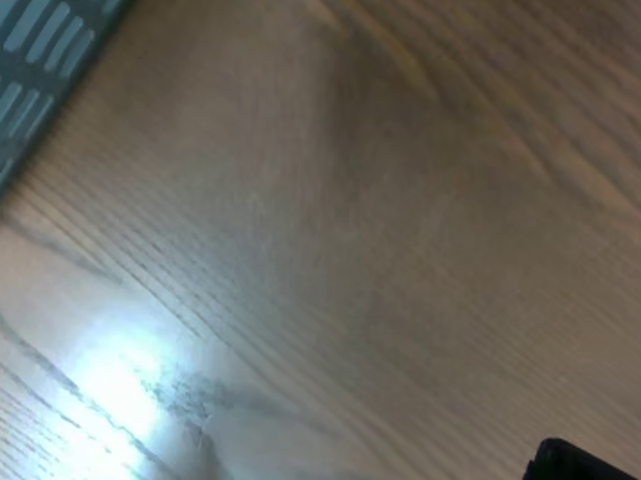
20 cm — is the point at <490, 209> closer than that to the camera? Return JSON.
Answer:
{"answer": false}
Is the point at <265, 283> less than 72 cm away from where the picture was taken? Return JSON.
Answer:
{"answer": true}
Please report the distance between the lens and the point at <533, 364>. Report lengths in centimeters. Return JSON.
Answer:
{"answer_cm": 33.9}
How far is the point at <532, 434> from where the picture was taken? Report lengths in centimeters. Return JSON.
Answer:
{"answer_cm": 34.1}
